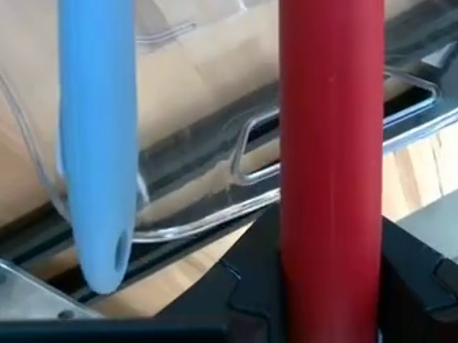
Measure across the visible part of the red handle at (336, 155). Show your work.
Real size ≈ 1.6 cm
Endpoints: (281, 155), (382, 155)
Size in the image = 382 − 281 = 101 px
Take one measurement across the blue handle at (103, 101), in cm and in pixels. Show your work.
Real size ≈ 1.7 cm
Endpoints: (60, 102), (136, 101)
Size in the image = √((136 − 60)² + (102 − 101)²) = 76 px
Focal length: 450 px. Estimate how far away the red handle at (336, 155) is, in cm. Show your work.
Distance from the camera = focal length × real size ÷ size in the image = 450 × 1.6 ÷ 101 = 7.1 cm
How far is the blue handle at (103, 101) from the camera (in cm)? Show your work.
Distance from the camera = focal length × real size ÷ size in the image = 450 × 1.7 ÷ 76 = 10.1 cm
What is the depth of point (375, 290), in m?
0.074
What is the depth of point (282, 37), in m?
0.069
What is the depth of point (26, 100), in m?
0.205
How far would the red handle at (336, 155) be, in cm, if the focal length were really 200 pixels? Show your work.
Distance from the camera = focal length × real size ÷ size in the image = 200 × 1.6 ÷ 101 = 3.2 cm
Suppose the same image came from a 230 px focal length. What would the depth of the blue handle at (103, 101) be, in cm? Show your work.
Distance from the camera = focal length × real size ÷ size in the image = 230 × 1.7 ÷ 76 = 5.1 cm
